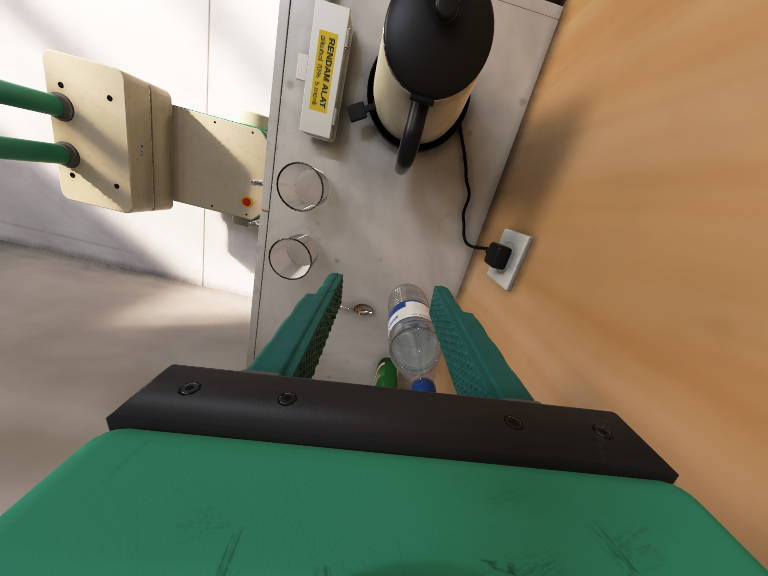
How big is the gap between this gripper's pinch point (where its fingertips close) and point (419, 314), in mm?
258

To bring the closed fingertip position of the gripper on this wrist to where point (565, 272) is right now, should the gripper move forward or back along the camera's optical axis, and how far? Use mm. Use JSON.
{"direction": "forward", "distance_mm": 94}

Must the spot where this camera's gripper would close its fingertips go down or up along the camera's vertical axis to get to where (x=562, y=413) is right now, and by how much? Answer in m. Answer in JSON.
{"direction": "down", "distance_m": 0.030}

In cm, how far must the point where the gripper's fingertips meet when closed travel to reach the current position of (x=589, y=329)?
19.9

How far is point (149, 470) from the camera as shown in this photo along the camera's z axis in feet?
0.157

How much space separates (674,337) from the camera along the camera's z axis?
0.610 ft

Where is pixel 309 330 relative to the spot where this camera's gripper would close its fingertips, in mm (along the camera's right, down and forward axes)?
(-36, 14, -87)

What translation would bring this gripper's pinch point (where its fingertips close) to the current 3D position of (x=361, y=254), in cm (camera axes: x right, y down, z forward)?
(-5.2, -7.8, 38.5)

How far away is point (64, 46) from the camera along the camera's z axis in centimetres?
114.0

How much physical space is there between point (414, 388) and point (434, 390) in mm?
24

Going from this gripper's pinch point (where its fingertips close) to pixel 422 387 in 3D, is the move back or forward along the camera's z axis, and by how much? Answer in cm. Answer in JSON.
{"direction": "forward", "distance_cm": 12.2}

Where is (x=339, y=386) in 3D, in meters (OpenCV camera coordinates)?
(-0.012, 0.027, 0.075)

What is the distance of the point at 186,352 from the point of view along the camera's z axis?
100.7 cm

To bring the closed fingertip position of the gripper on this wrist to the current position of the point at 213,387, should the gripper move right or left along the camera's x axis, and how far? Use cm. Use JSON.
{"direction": "left", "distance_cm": 4.6}

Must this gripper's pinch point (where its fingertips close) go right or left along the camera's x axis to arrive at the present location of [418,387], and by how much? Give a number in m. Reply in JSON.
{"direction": "right", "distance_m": 0.040}

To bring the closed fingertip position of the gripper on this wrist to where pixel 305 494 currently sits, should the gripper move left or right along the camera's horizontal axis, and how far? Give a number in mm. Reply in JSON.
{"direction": "left", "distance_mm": 16}

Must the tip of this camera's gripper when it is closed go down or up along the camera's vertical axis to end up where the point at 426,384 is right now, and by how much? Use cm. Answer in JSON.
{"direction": "down", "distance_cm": 11.4}

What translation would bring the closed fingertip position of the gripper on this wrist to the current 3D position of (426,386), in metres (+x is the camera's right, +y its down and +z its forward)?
(0.049, 0.115, 0.122)
